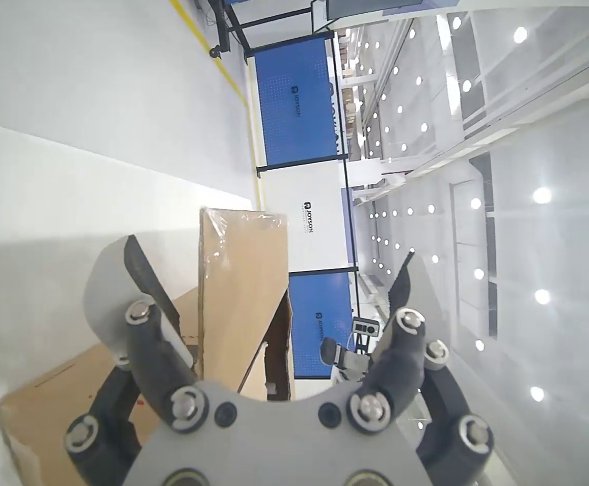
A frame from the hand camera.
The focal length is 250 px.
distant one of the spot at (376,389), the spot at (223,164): the spot at (223,164)
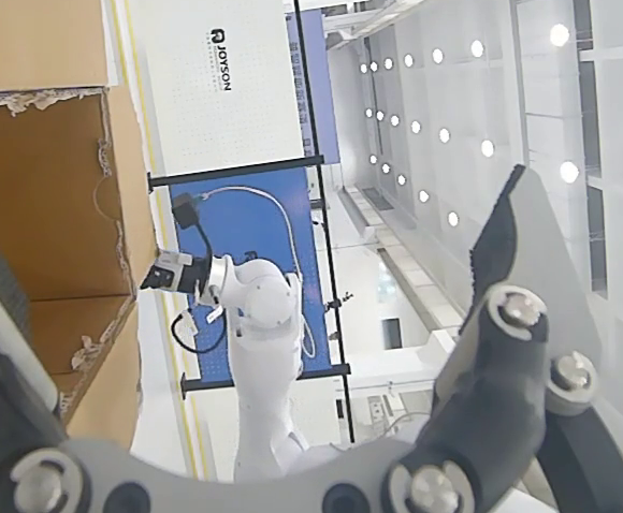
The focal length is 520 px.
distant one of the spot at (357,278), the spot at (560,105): the spot at (357,278)
